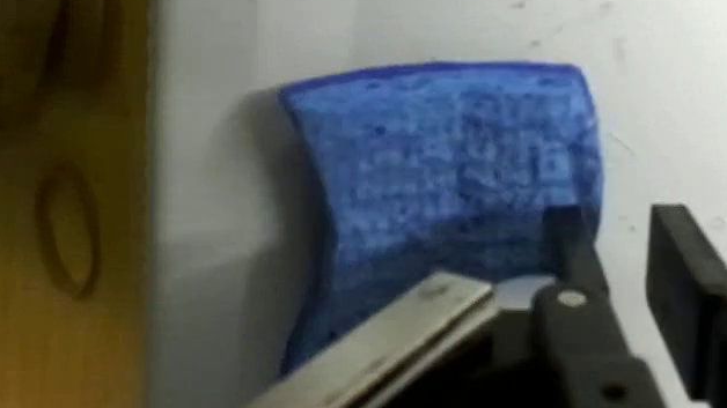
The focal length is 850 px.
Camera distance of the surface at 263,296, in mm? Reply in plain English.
The distance between the lens and the surface at 263,296 is 209 mm.
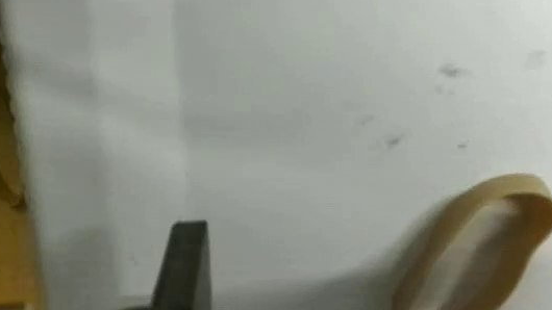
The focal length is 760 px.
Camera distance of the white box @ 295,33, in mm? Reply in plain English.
The distance between the lens and the white box @ 295,33 is 185 mm.
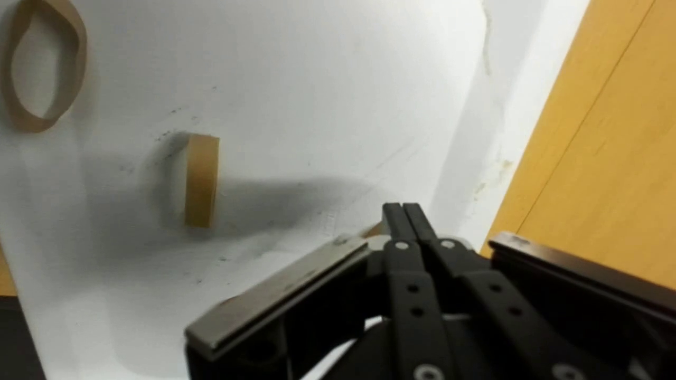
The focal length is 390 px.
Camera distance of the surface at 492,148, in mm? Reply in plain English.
The distance between the lens and the surface at 492,148 is 211 mm.
